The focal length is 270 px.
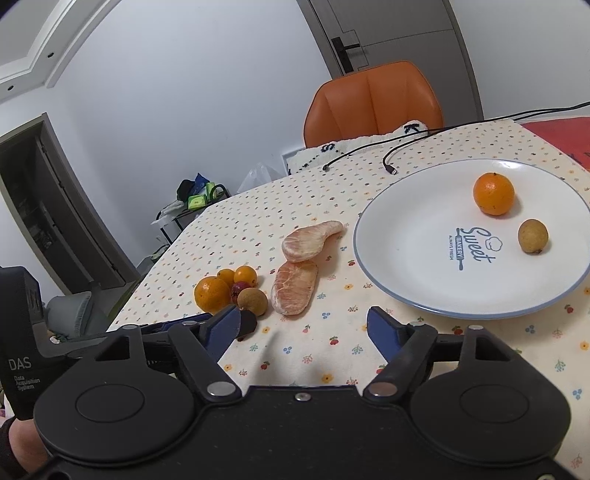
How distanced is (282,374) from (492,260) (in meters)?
0.183

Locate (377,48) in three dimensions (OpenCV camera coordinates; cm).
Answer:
(43.3, -114.8, 128.0)

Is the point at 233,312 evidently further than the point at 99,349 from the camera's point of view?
Yes

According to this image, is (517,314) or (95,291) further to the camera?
(95,291)

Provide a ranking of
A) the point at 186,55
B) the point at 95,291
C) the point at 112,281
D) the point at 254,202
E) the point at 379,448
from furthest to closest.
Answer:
1. the point at 95,291
2. the point at 112,281
3. the point at 186,55
4. the point at 254,202
5. the point at 379,448

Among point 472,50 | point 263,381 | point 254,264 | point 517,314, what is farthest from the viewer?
point 472,50

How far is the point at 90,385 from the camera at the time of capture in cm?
4.5

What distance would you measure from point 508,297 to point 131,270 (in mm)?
2998

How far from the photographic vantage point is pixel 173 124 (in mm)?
1742

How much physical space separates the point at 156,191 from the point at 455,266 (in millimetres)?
2404

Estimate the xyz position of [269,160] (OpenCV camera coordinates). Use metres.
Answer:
(-0.231, -0.573, 1.825)

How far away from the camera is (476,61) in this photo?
109.8cm

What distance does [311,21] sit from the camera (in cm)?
123.8

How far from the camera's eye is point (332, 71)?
4.634 feet

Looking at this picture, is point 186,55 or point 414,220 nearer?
point 414,220

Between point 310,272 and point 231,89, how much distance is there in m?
1.735

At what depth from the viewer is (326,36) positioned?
50.54 inches

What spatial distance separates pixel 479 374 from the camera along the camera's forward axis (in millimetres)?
54

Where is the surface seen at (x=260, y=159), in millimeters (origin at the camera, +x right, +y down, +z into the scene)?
(-299, -583, 1833)

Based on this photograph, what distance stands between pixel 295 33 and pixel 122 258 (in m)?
2.517

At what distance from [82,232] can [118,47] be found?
1871mm

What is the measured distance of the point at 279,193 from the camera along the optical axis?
0.507m

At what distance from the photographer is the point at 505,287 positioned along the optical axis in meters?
0.156
